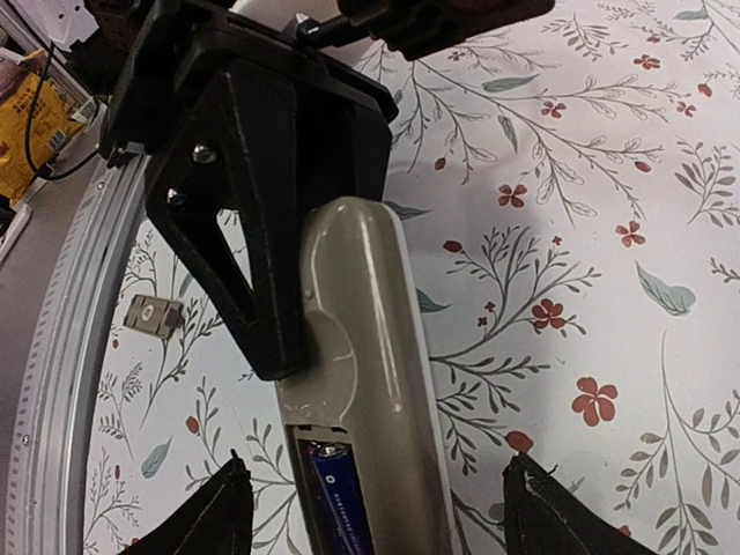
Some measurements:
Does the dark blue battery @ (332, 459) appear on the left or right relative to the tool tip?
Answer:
Left!
